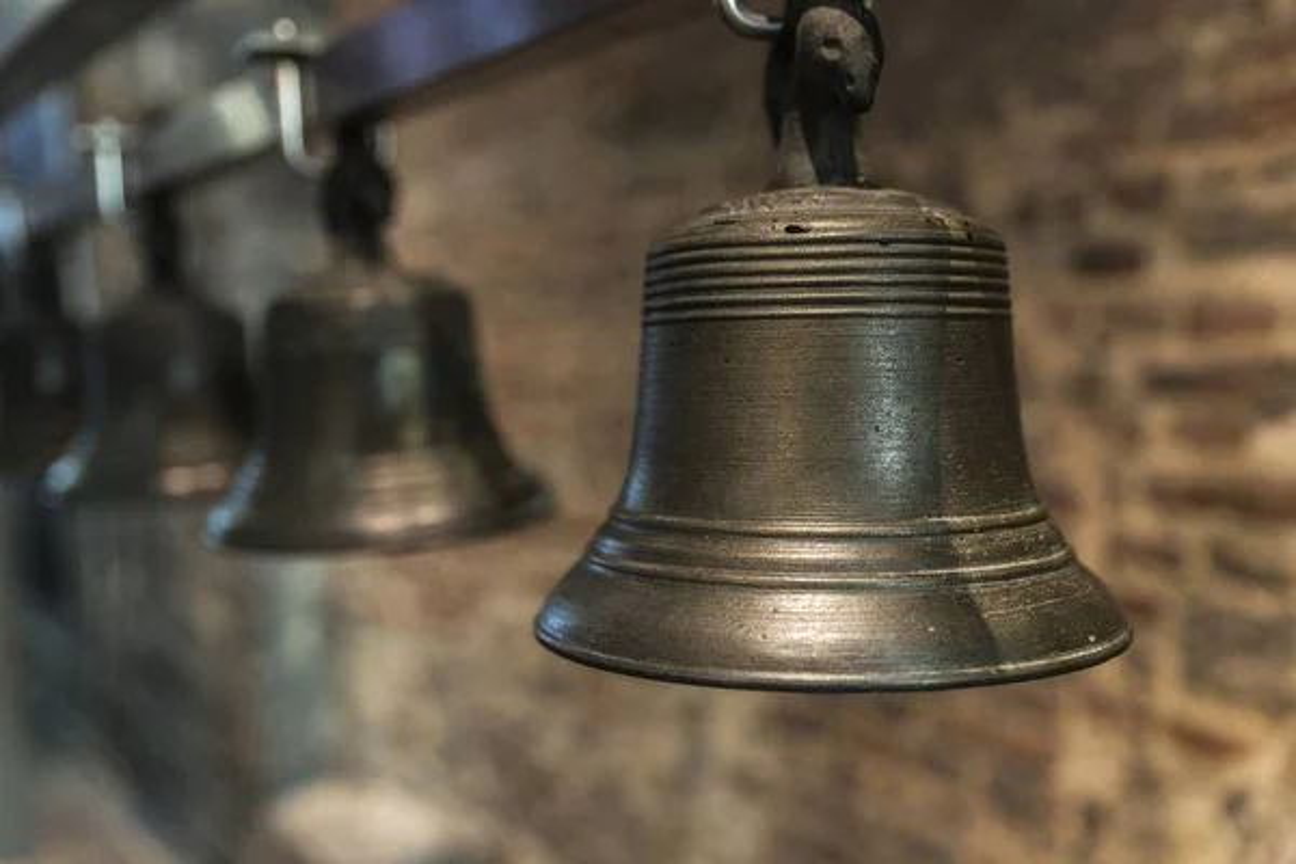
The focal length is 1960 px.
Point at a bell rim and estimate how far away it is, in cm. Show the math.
Position in the image: (845, 679)
Opposite edges: (538, 640), (1122, 653)
Span in the image = √((1122 - 538)² + (653 - 640)²) = 584 px
Physical span ≈ 15.7 cm
Distance = focal length × physical span / span in the image = 1960 × 15.7 / 584 = 52.7 cm
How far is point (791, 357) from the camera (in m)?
0.556
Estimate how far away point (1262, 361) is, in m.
0.759
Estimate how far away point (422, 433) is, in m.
0.753
